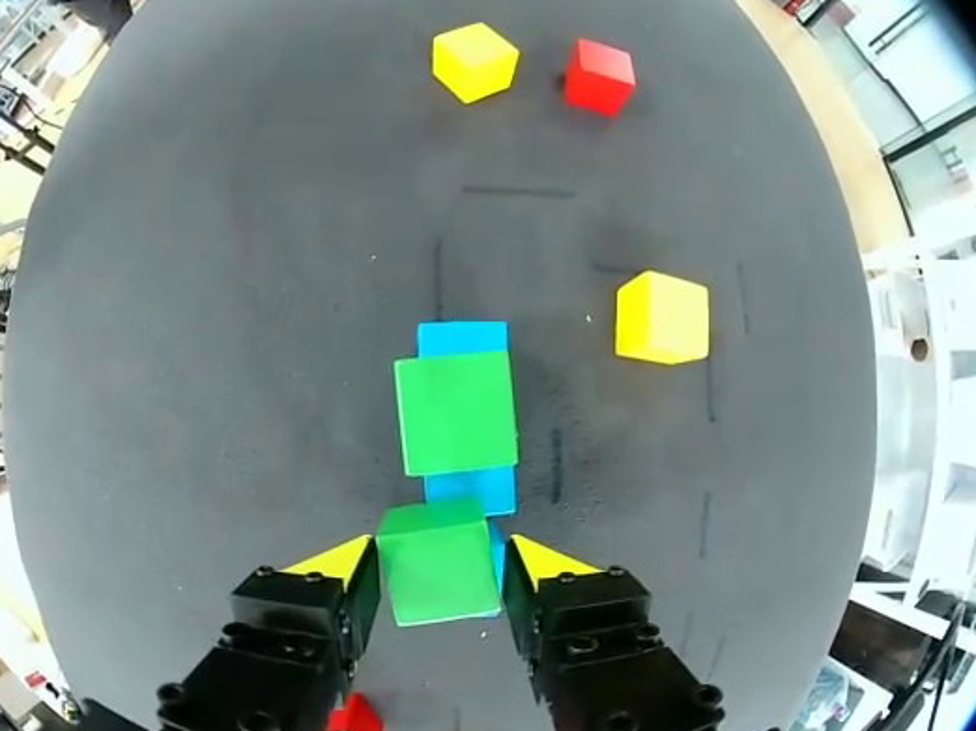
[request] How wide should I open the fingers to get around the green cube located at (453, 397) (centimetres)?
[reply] In reality, the green cube located at (453, 397) is 2.9 centimetres wide.
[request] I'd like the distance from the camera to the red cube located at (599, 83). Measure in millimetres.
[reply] The red cube located at (599, 83) lies at roughly 141 millimetres from the camera.
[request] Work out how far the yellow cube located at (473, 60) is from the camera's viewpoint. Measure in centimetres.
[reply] Relative to the camera, the yellow cube located at (473, 60) sits at a depth of 13.1 centimetres.
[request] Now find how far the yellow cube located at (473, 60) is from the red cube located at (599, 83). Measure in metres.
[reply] Measured in 3D, the distance from the red cube located at (599, 83) to the yellow cube located at (473, 60) is 0.064 metres.
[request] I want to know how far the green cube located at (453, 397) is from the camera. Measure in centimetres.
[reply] The estimated depth of the green cube located at (453, 397) from the camera is 9.9 centimetres.
